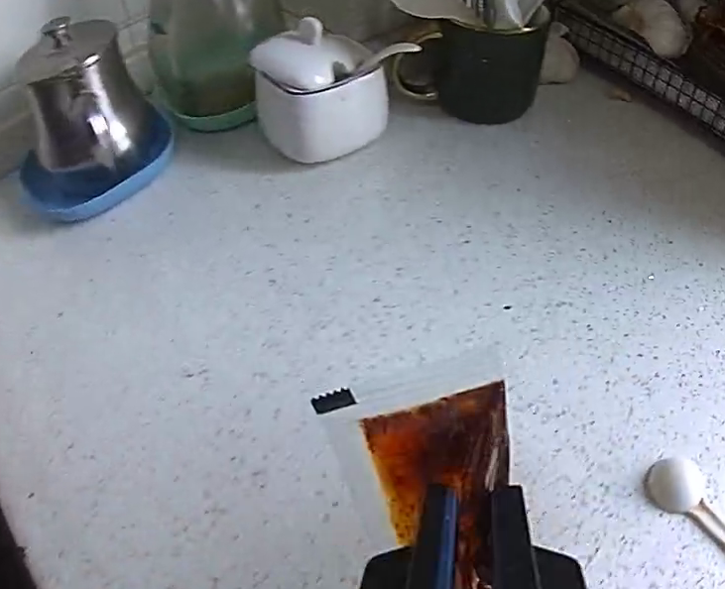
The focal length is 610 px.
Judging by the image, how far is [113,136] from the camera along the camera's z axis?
39.3 cm

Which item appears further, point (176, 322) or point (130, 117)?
point (130, 117)

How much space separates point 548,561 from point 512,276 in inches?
11.11

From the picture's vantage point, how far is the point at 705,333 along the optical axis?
32.6 cm

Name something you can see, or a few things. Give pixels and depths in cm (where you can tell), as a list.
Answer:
- white speckled counter (282, 289): 36.3 cm
- clear sauce packet (430, 447)
- small white plastic spoon (693, 502): 25.7 cm

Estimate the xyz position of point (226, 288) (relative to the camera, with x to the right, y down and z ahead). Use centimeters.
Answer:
(-8.4, -0.5, 36.6)

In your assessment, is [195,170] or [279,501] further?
[195,170]

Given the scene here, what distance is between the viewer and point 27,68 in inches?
13.80

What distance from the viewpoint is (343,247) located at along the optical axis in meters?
0.384

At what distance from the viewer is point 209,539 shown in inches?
10.54

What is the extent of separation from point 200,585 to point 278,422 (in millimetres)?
93

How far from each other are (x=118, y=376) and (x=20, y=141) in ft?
0.879

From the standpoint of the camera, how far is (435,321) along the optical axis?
0.342 meters

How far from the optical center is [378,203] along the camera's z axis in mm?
408

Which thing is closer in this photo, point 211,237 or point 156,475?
point 156,475

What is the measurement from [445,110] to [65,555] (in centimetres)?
41.2

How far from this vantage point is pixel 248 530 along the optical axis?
0.270 m

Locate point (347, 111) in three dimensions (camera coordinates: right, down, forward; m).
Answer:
(-0.013, -0.125, 0.403)
